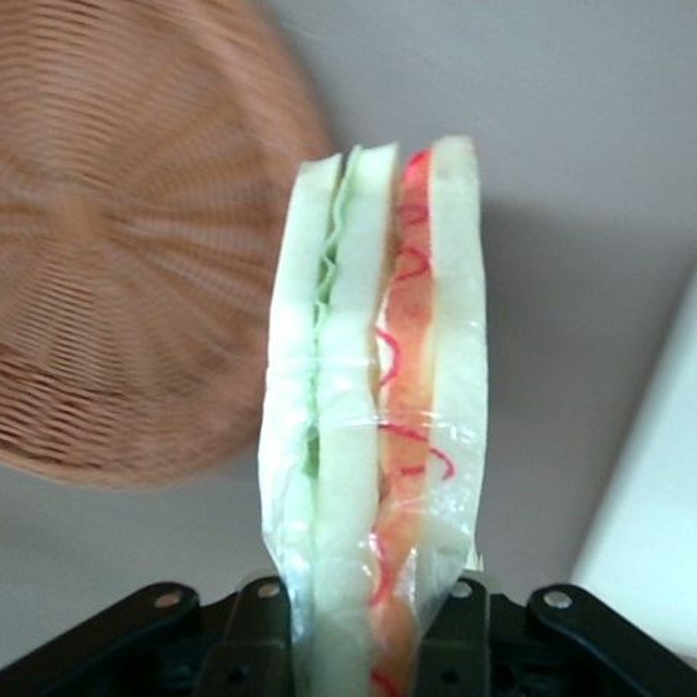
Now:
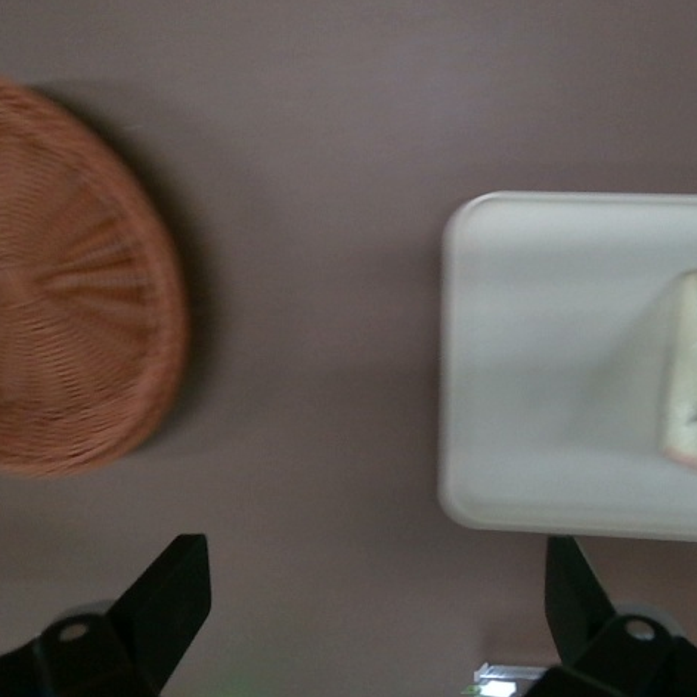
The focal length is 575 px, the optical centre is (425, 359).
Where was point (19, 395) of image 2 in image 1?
[42, 359]
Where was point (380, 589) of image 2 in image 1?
hidden
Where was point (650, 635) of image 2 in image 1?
on the gripper
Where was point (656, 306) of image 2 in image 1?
out of view
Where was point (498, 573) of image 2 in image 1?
hidden
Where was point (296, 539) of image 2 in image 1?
hidden
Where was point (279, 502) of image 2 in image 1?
hidden
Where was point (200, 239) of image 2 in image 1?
hidden
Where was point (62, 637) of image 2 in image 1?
on the gripper
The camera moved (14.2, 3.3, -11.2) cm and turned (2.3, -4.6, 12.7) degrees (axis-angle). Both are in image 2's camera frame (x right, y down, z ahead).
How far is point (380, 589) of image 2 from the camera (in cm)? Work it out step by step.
In image 1: hidden, so can't triangulate
Depth by eye ≈ 52.0 cm
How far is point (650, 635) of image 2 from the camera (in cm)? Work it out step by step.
In image 1: it moves with the camera, so can't triangulate
Depth by eye ≈ 10.1 cm
